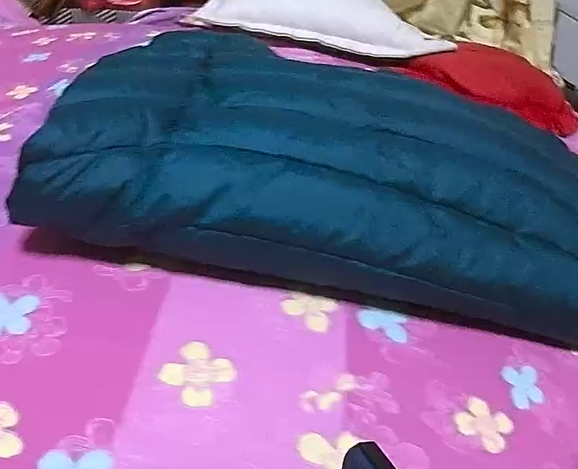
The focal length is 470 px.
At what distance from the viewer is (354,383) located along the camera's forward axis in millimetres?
264

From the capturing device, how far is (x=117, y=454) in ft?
0.646

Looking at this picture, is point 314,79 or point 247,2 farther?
point 247,2

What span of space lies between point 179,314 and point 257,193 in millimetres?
86

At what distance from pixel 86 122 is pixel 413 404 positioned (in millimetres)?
258

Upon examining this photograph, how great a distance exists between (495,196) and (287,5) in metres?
0.566

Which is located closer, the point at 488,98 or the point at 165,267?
the point at 165,267

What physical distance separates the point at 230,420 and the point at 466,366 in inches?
6.63

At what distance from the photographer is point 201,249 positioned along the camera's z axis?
28.3 centimetres

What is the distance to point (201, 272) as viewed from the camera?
304mm

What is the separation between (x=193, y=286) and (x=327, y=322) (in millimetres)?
88

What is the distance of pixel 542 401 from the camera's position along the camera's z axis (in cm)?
29.0

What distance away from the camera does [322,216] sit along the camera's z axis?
279mm

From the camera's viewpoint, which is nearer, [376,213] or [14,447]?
[14,447]

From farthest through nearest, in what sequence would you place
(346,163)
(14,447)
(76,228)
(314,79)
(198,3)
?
(198,3), (314,79), (346,163), (76,228), (14,447)

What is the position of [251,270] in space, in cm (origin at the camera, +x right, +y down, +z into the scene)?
(-2.4, 2.3, 29.6)

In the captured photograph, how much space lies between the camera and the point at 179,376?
0.240 meters

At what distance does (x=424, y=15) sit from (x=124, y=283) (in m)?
1.076

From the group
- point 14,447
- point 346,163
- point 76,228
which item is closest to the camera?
point 14,447

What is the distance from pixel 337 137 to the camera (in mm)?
310

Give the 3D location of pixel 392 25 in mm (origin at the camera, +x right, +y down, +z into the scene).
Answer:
(199, -367, 760)

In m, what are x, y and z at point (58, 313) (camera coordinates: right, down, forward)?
(-0.136, 0.045, 0.253)

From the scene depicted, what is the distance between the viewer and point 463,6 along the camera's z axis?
3.259 feet
